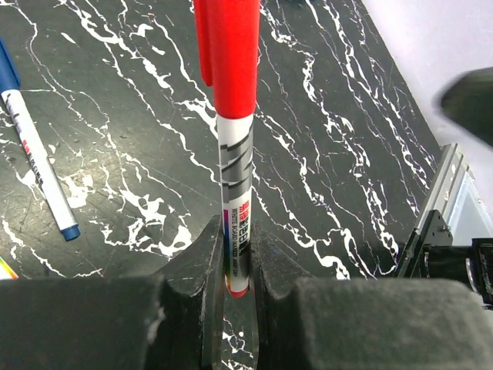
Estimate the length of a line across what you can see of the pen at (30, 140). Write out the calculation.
Actual size ≈ 1.1 cm
Edge pixels: (22, 144), (39, 137)
Size in the image = sqrt((39 - 22)^2 + (144 - 137)^2) = 18 px
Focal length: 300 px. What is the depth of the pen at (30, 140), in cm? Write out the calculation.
Distance = focal length * actual size / size in the image = 300 * 1.1 / 18 = 18.3 cm
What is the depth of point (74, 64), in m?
0.218
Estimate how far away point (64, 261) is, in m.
0.192
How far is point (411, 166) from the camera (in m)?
0.483
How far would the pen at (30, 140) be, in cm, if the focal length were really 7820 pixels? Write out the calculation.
Distance = focal length * actual size / size in the image = 7820 * 1.1 / 18 = 477.9 cm
